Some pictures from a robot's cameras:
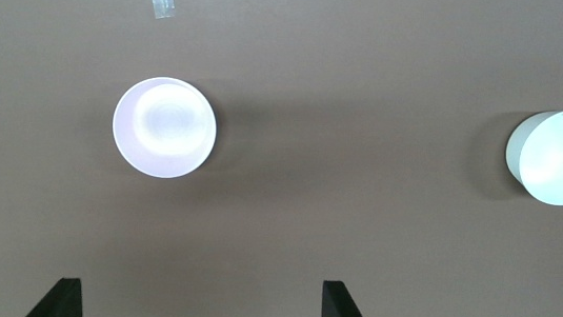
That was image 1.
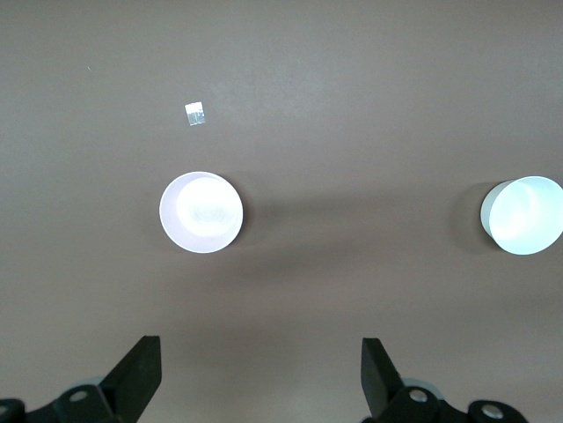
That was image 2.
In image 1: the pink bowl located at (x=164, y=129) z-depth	0.510 m
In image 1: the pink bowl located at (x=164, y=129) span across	0.123 m
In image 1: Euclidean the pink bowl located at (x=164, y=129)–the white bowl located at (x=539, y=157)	0.472 m
